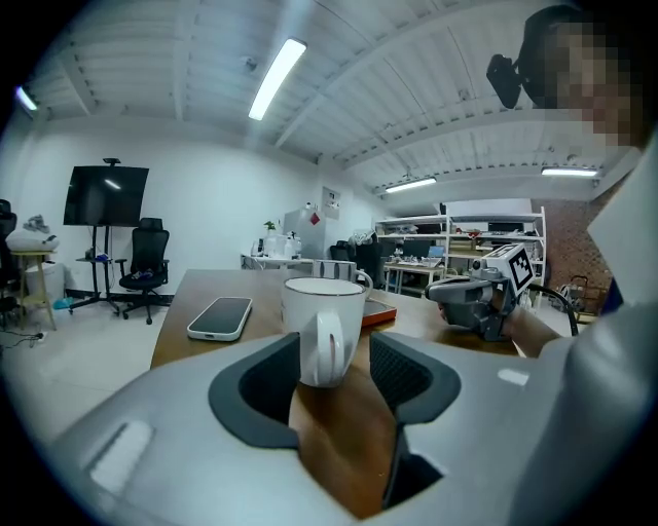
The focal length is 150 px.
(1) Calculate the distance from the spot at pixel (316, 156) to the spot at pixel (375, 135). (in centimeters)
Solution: About 139.4 centimeters, straight-line.
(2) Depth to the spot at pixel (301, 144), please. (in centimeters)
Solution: Somewhere near 267.6 centimeters.
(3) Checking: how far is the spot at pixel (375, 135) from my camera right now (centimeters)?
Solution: Approximately 217.4 centimeters.
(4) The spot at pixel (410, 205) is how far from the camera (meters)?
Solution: Roughly 4.088 meters from the viewpoint.
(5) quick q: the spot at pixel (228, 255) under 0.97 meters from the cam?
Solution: no
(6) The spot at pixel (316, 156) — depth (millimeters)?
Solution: Somewhere near 3041 millimeters.
